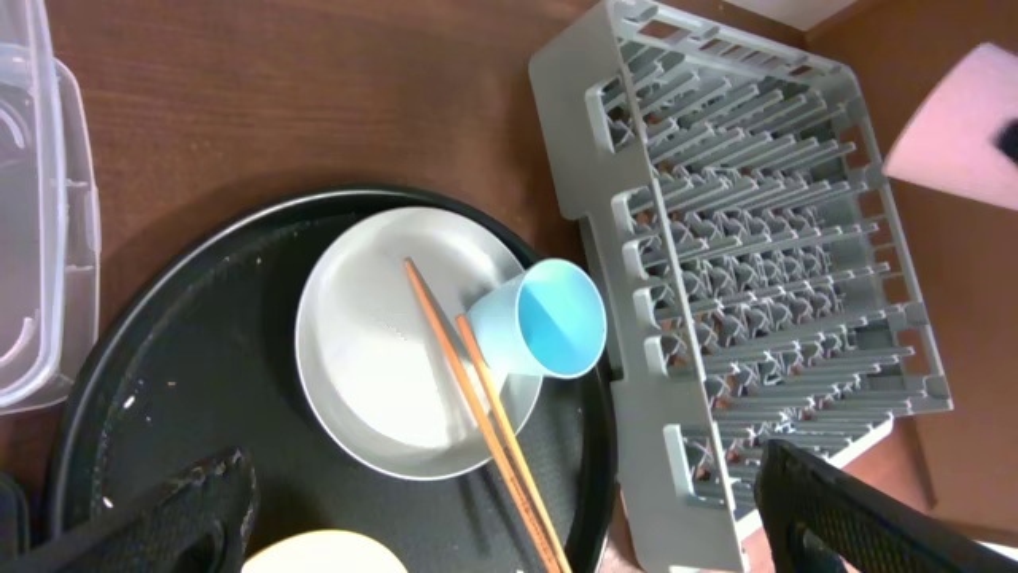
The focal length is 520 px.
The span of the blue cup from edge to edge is 4 in.
